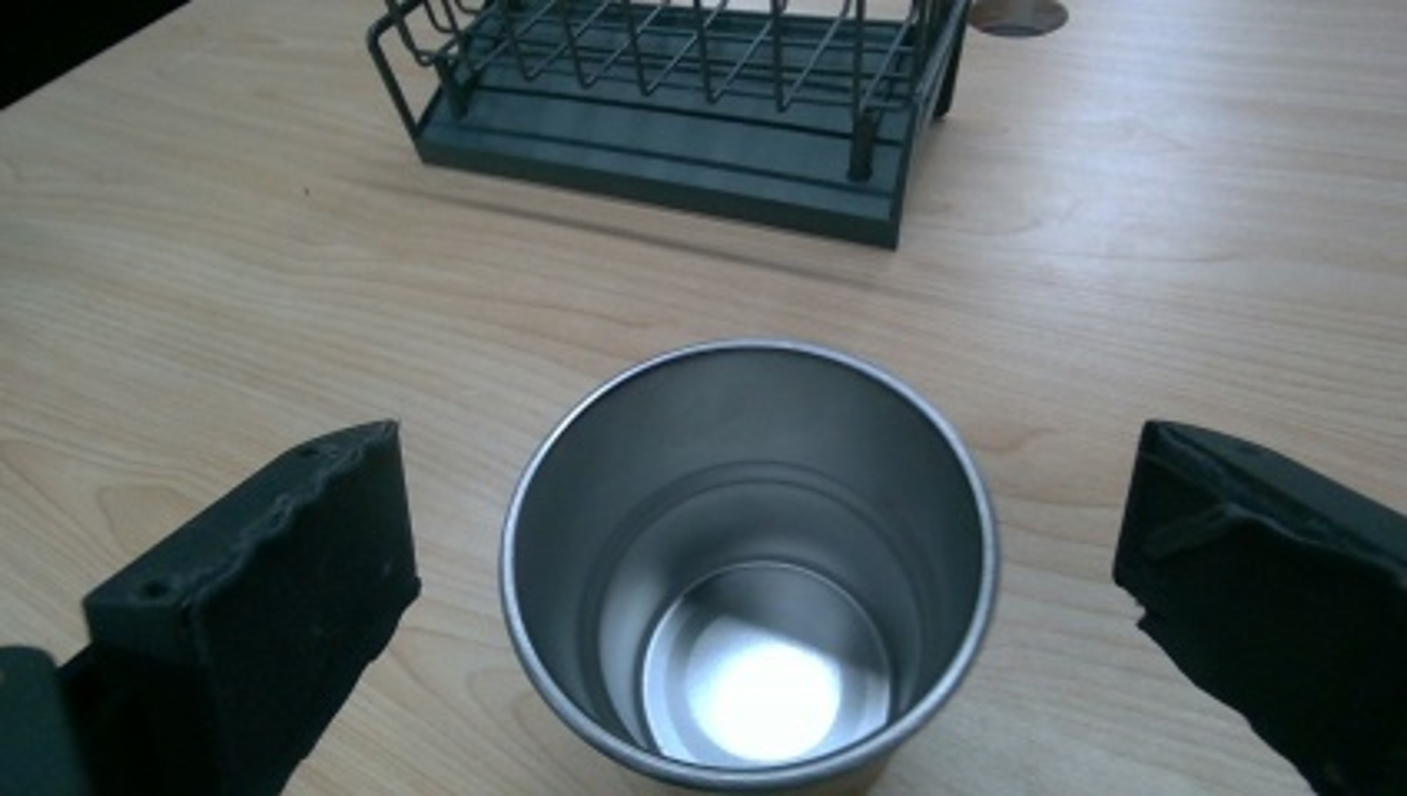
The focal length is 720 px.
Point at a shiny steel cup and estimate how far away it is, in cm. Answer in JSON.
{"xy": [748, 562], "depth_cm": 17.9}
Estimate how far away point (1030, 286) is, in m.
0.250
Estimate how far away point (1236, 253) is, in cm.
24.9
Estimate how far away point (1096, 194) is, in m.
0.276
